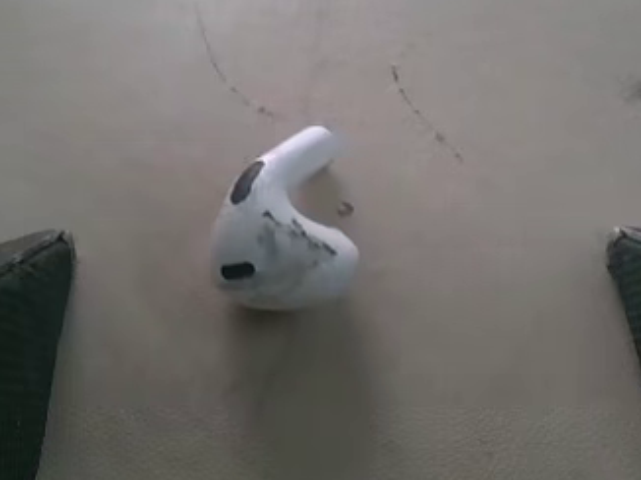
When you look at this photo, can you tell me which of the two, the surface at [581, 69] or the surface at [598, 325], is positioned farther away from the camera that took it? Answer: the surface at [581, 69]
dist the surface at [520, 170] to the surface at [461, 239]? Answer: 1.6 centimeters
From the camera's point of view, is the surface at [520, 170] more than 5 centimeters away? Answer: yes
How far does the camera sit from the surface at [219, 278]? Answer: 9.5 centimeters
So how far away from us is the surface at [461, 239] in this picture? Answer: 10.6 centimeters
